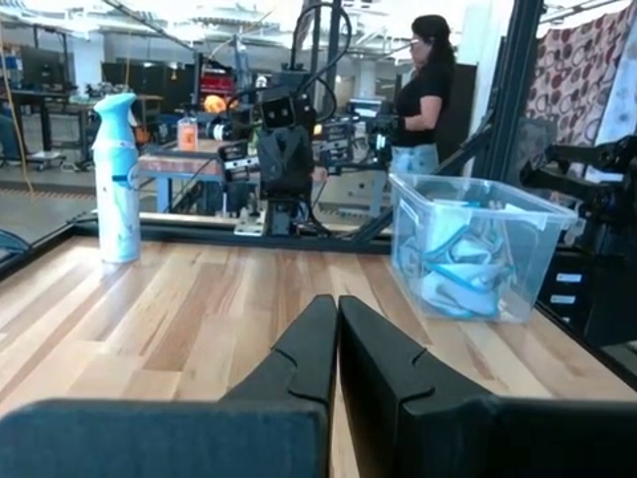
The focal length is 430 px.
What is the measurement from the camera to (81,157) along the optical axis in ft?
16.198

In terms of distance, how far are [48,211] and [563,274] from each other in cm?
402.5

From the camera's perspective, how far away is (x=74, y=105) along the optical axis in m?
4.513

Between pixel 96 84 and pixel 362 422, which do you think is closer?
pixel 362 422

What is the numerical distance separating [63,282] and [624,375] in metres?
0.677

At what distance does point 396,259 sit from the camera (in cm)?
68.7

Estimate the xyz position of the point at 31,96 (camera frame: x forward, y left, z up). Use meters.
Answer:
(4.373, 3.023, 1.501)

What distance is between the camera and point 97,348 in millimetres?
419

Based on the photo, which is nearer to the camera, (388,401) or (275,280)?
(388,401)

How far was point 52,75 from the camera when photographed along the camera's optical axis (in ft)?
14.433

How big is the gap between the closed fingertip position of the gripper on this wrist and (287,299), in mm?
465

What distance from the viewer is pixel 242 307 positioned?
0.535 meters

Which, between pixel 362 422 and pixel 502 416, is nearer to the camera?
pixel 502 416

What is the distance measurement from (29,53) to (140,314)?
5115mm

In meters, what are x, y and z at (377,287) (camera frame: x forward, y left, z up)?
(0.635, -0.086, -0.071)

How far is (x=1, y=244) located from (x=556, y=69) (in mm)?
3560

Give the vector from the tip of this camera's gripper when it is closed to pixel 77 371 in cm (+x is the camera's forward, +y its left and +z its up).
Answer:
(27.2, 22.7, -10.1)

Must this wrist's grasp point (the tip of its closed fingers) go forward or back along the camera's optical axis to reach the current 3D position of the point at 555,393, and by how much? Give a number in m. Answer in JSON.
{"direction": "forward", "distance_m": 0.311}

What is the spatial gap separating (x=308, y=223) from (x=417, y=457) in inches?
29.24

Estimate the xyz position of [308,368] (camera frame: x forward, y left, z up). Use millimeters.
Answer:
(67, 2, -20)

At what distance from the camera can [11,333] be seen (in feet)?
1.401

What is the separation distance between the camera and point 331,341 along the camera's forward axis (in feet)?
0.254

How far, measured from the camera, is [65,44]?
432.3 centimetres

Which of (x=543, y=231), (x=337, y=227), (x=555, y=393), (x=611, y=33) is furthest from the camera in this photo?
(x=611, y=33)

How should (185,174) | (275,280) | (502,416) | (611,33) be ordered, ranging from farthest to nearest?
(611,33)
(185,174)
(275,280)
(502,416)

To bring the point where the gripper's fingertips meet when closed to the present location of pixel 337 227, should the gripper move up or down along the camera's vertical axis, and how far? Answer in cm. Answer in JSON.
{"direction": "up", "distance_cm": 4.3}

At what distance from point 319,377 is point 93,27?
207.68 inches
